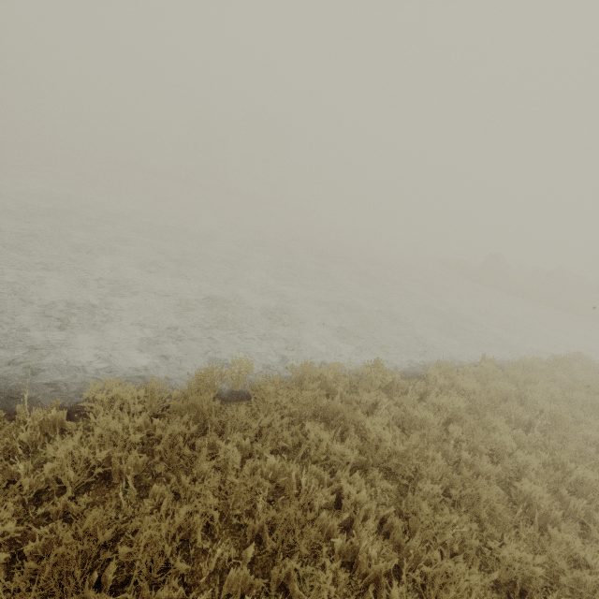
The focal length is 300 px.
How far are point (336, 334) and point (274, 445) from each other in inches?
207

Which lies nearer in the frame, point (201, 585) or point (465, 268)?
point (201, 585)

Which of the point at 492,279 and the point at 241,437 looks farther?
the point at 492,279

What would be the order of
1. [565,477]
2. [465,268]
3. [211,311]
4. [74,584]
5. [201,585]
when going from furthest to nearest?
[465,268], [211,311], [565,477], [201,585], [74,584]

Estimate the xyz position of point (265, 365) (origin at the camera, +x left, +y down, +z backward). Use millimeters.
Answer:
(754, 1456, -6609)

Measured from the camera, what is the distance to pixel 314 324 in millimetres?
9492

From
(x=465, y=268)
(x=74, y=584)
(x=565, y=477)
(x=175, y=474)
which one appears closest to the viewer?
(x=74, y=584)

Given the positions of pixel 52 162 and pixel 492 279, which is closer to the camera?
pixel 492 279

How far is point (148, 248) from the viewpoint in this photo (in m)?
12.5

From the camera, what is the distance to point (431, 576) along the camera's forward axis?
2992 millimetres

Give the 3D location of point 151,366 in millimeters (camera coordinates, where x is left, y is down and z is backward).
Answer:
(2786, 1257, -5625)

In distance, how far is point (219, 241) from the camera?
16.9m

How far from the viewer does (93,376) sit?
5.00m

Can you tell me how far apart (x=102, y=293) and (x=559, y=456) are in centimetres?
1064

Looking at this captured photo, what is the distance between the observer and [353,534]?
3424mm

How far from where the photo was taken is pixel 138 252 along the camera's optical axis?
11.7 m

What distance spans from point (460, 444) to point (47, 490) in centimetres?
601

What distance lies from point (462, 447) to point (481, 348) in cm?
731

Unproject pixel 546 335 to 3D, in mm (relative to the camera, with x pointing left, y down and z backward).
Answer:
(-13239, 1934, -16078)

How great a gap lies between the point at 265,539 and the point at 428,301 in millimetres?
14947

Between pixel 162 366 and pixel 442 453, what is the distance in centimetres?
526

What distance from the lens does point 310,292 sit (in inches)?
490
